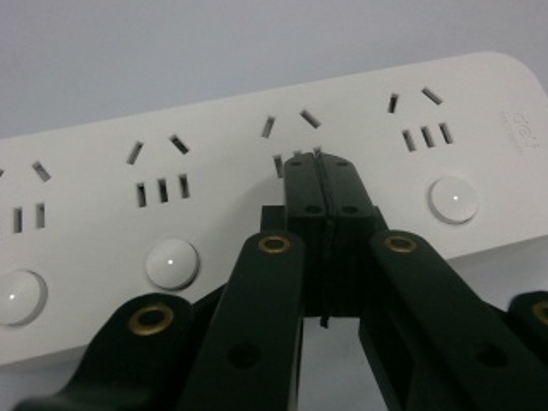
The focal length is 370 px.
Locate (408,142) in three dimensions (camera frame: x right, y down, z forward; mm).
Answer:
(44, -20, 120)

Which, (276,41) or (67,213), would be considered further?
(276,41)

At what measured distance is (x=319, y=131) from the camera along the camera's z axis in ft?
0.391

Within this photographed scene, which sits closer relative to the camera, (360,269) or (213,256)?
(360,269)

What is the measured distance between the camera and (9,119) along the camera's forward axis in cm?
16.2

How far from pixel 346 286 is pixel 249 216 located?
3.8cm

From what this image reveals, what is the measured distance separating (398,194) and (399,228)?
1.1 centimetres

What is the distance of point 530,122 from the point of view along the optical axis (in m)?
0.118

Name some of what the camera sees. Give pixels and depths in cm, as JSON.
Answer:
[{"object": "power strip", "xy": [184, 172], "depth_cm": 11.5}]

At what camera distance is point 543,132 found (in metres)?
0.117

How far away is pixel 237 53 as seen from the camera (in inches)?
6.68

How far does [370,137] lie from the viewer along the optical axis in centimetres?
11.8

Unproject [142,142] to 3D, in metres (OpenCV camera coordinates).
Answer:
(-0.041, -0.020, 0.119)

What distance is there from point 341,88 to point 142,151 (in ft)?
0.223

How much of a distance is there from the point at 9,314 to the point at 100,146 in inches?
2.08

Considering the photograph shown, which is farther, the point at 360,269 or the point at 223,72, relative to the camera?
the point at 223,72

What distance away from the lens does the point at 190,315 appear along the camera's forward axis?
0.210 feet

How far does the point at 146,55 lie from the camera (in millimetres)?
171
